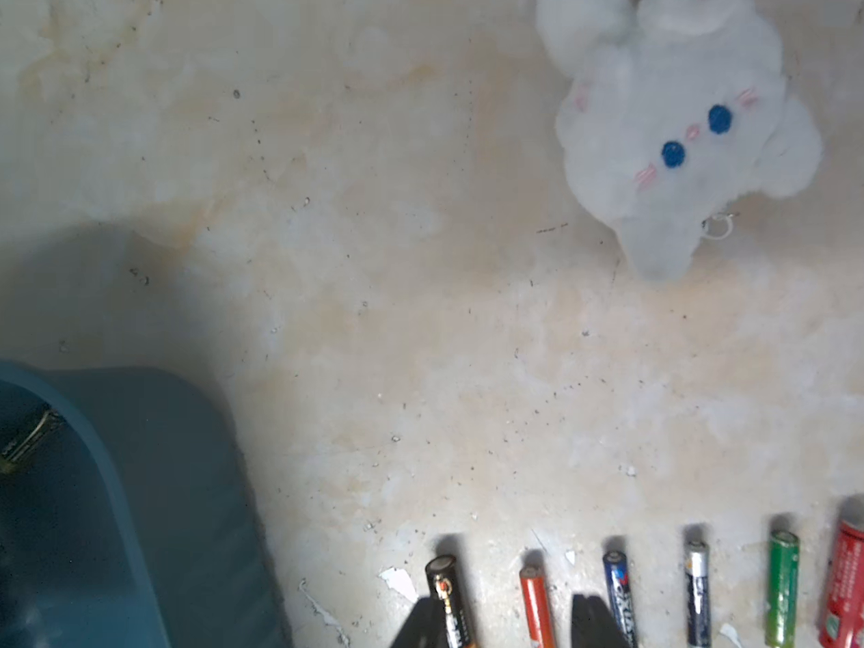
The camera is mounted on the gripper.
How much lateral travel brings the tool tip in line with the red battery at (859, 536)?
13.0 centimeters right
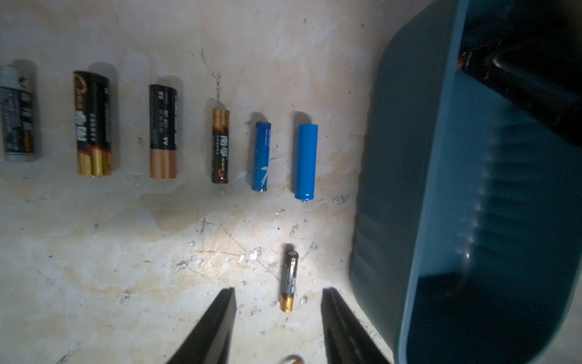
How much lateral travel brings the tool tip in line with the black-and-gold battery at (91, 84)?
9.6 centimeters left
